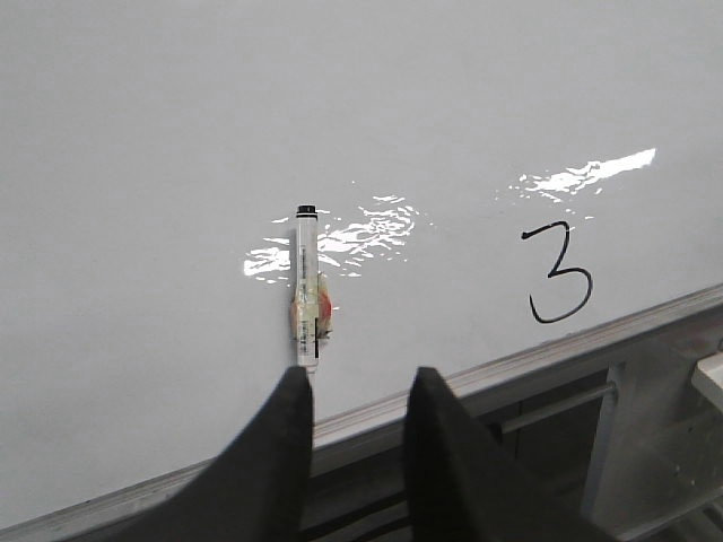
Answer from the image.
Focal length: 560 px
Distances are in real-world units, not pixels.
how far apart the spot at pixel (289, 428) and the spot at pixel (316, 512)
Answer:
439 mm.
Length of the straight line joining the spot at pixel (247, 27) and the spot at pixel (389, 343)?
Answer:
258 mm.
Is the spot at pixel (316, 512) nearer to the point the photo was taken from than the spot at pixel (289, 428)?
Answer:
No.
